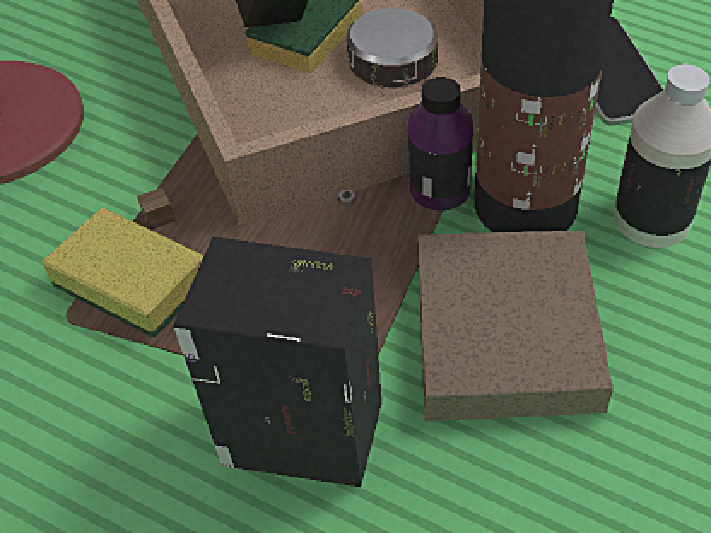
| the sponge at (125,270) or the box at (284,357) farther away | sponge |
| sensor-to-cube at (156,209) distance (metres) | 0.785 |
| the cube at (156,209) ↔ the point at (183,64) distance (metres) | 0.126 |
| the bottle at (667,161) depth from viewpoint (metres) | 0.684 |
| 3D distance between the sponge at (125,270) and the box at (284,357) (metres) | 0.238 |
| foreground pick, the point at (308,395) vs the point at (183,64) | point at (308,395) |
| the point at (57,110) to the point at (470,325) depth separation (metres) | 0.203 |
| the point at (55,140) camera range (metres) | 0.854 |
